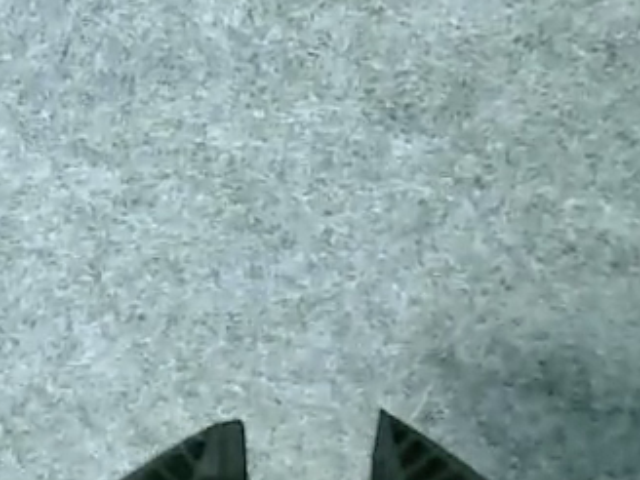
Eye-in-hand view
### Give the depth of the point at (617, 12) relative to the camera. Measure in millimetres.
Somewhere near 174 mm.

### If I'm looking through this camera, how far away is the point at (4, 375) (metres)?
The point at (4, 375) sits about 0.193 m away.

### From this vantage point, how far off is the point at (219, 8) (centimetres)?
19.2 cm.

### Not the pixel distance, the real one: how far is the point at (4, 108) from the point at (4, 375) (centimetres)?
I get 6.0 cm.

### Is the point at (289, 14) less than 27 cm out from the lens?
Yes

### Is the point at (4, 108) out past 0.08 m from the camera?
Yes

